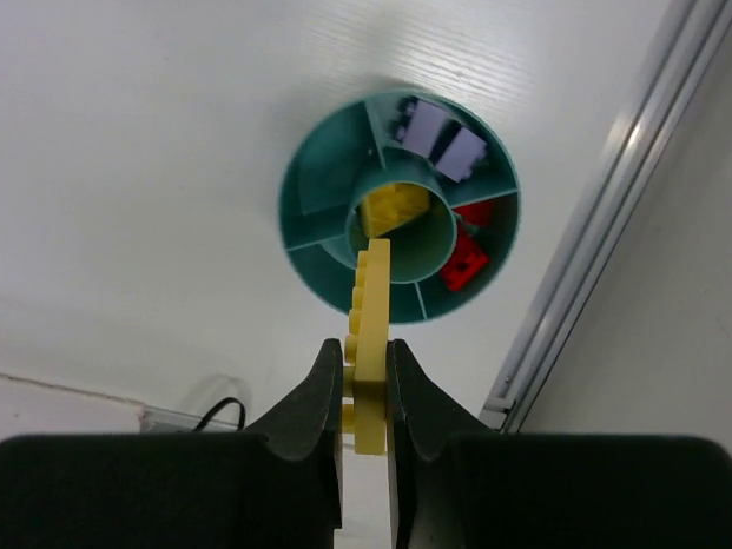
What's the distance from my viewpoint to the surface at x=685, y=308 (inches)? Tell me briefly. 12.9 inches from the camera.
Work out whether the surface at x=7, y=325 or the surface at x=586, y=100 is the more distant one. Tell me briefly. The surface at x=7, y=325 lies farther out.
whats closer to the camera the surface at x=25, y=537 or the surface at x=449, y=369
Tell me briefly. The surface at x=25, y=537 is nearer the lens.
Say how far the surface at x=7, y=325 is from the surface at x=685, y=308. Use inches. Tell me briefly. 22.6 inches or so.
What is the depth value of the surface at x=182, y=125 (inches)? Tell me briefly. Depth: 13.9 inches.
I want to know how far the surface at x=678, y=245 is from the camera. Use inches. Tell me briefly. Roughly 13.7 inches from the viewpoint.
